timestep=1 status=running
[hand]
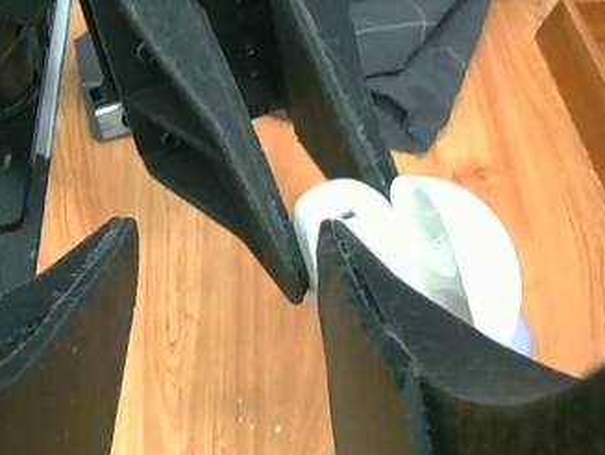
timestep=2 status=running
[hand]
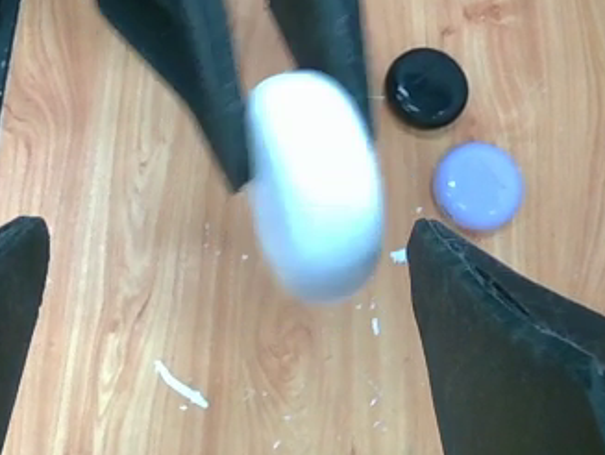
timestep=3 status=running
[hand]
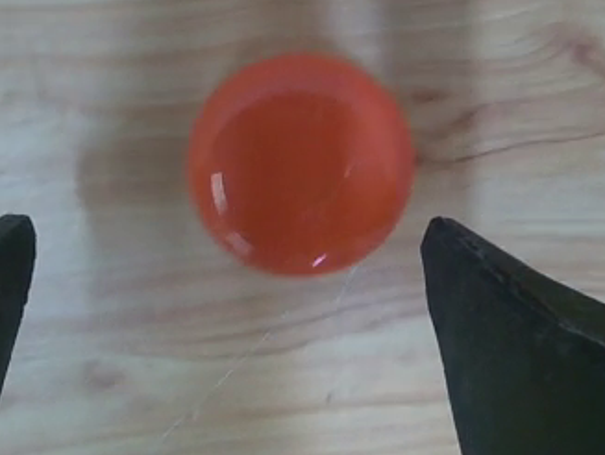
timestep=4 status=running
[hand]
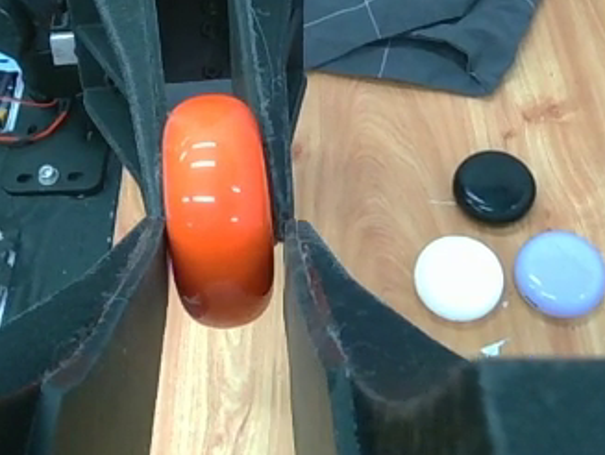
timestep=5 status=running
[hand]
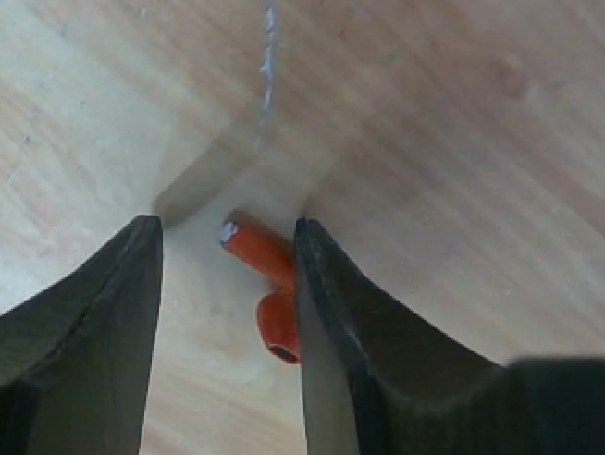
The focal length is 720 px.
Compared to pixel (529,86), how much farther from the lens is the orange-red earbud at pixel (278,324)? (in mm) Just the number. 33
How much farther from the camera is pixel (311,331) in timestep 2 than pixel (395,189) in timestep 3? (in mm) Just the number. 235
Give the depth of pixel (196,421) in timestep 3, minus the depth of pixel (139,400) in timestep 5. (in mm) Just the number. 66
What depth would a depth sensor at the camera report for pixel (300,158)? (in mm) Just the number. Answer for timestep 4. 477
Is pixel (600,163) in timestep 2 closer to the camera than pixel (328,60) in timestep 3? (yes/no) No.
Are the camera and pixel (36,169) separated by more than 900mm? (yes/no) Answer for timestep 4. No.
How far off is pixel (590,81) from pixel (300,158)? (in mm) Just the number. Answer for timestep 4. 205
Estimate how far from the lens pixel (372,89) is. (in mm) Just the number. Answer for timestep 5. 130
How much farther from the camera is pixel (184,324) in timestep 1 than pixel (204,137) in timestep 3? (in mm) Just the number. 267
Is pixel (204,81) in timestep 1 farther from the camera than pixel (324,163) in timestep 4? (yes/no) No.
